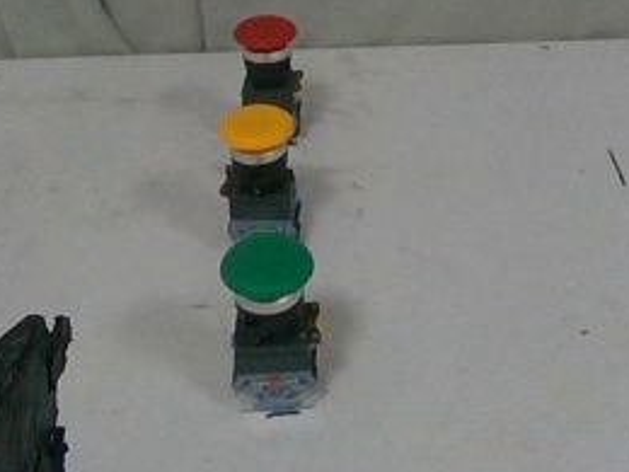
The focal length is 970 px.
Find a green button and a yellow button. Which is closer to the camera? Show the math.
Green button: pixel (267, 267), depth ≈ 39.4 cm
Yellow button: pixel (255, 129), depth ≈ 48.6 cm
Depths: 39.4 < 48.6
Answer: green button
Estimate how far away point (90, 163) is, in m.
0.60
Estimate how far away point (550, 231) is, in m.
0.53
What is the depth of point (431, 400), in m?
0.43
